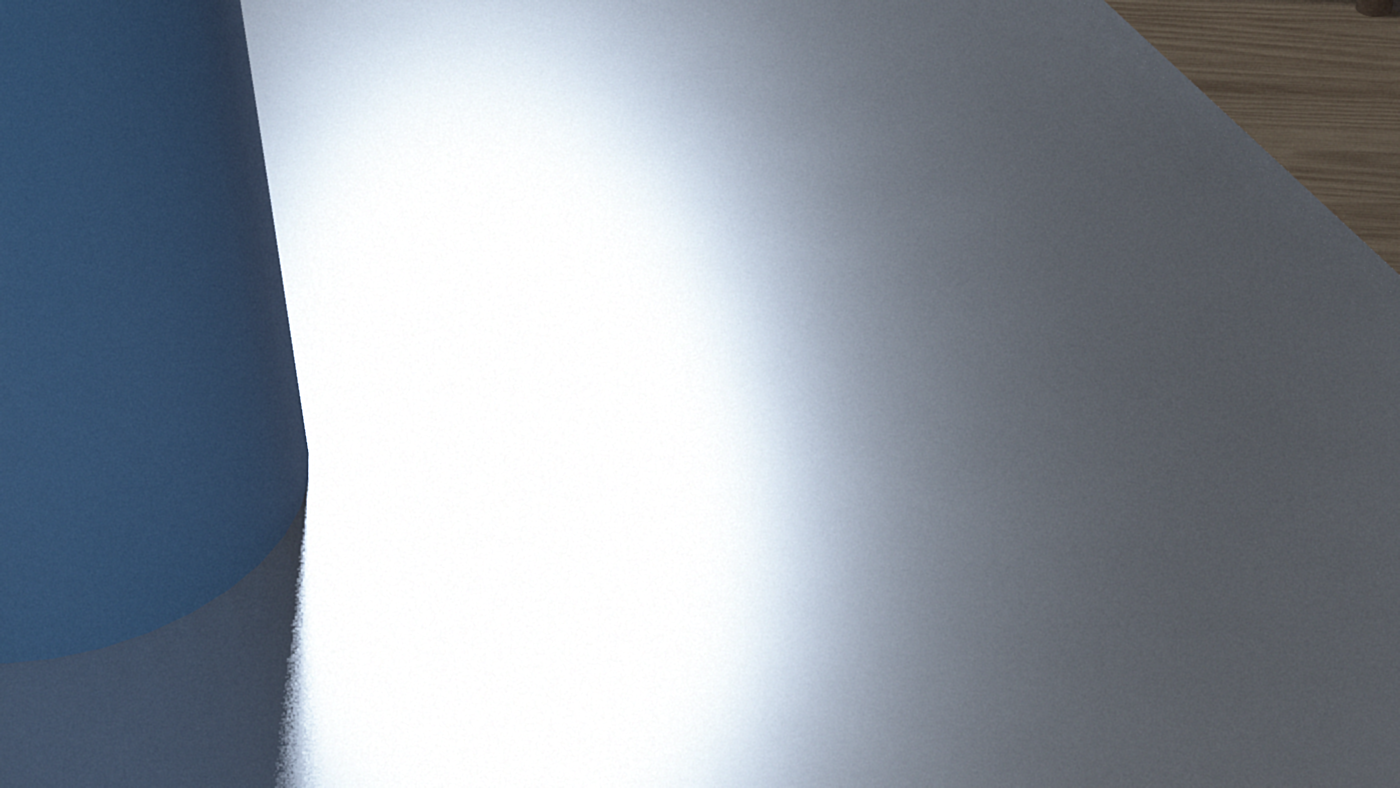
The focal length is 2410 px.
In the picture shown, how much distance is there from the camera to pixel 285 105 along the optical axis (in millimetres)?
440

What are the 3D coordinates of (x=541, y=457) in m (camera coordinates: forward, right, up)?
(0.354, -0.023, -0.009)

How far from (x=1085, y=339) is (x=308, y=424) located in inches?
4.74

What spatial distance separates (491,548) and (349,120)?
125 mm

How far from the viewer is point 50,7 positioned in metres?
0.272

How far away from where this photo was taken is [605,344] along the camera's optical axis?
377 mm

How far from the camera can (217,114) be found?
301 mm

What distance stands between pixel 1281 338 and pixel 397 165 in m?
0.154

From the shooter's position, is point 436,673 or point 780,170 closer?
point 436,673

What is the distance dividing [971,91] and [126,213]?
19.2 cm

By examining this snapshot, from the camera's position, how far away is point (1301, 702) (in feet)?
1.016

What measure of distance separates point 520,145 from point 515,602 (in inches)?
4.80

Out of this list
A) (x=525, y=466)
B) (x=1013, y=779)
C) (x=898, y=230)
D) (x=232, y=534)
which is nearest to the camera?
(x=1013, y=779)

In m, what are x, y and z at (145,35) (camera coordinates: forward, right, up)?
(0.284, -0.065, 0.042)

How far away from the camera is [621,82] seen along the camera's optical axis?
44.4 centimetres

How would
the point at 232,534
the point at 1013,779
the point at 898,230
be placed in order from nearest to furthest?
the point at 1013,779 < the point at 232,534 < the point at 898,230

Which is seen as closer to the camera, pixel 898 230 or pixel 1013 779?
pixel 1013 779

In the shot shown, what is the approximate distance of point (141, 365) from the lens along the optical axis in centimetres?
30.3

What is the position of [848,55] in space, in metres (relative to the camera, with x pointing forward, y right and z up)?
(0.450, 0.028, 0.063)

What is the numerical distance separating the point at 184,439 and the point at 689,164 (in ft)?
0.435

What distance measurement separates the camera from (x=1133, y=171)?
41.5 centimetres

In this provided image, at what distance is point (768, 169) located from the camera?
0.418 m

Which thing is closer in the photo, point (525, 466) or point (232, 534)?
point (232, 534)
